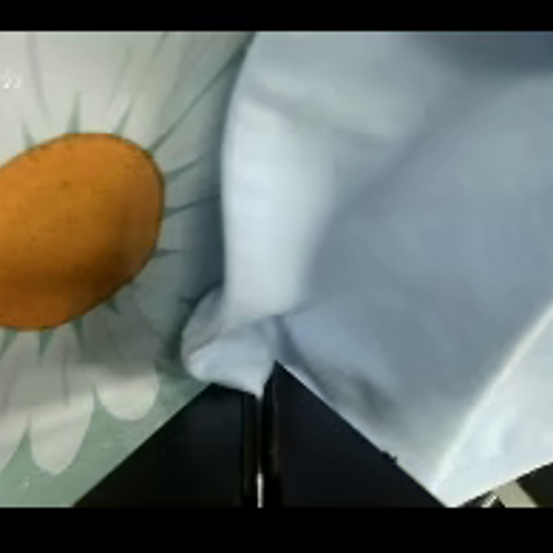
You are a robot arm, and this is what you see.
Point (26, 123) is how far from the camera (centimetres)? Format: JSON
Answer: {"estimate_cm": 9.7}
Say the depth of point (242, 253). Give it in centimetres. Format: JSON
Answer: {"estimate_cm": 13.8}
please estimate depth for point (211, 313)
Give it in centimetres. Format: JSON
Answer: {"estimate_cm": 14.3}
